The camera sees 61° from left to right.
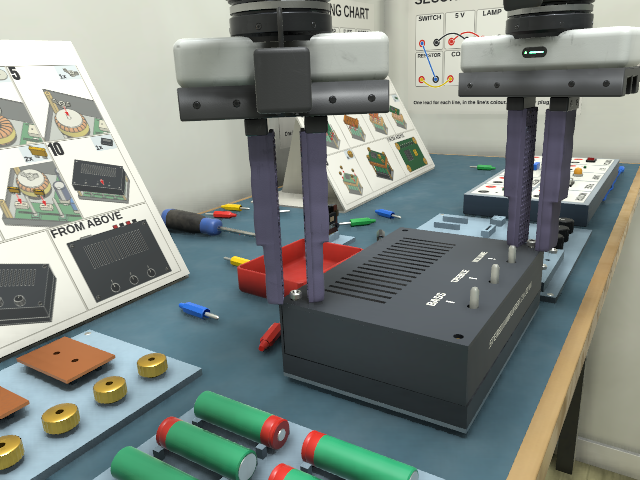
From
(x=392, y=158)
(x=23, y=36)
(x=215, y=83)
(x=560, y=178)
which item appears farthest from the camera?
(x=392, y=158)

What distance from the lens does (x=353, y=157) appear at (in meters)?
0.957

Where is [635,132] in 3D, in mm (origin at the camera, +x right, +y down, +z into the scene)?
(684, -233, 1184)

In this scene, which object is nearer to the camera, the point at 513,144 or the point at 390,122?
the point at 513,144

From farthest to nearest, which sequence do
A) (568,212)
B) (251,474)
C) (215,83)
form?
(568,212)
(215,83)
(251,474)

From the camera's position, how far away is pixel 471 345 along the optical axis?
32.6 centimetres

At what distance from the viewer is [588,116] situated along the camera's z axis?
4.015 feet

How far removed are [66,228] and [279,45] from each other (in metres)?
0.335

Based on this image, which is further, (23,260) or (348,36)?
(23,260)

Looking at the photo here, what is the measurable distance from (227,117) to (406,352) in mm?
184

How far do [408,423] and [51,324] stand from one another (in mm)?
333

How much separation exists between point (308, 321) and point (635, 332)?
1197 mm

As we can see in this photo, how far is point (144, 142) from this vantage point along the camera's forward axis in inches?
32.55

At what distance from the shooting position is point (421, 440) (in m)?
0.340

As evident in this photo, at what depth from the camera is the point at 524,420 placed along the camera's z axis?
355 millimetres

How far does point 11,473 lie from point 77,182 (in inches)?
12.73

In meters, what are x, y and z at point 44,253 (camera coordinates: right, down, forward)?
(-0.259, 0.013, 0.513)

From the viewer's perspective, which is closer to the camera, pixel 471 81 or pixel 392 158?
pixel 471 81

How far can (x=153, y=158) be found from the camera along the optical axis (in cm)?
84.5

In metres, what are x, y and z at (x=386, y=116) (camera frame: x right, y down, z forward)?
(0.137, -0.254, 1.124)

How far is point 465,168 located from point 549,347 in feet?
2.659

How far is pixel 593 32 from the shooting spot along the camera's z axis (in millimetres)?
391

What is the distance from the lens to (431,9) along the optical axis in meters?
1.343
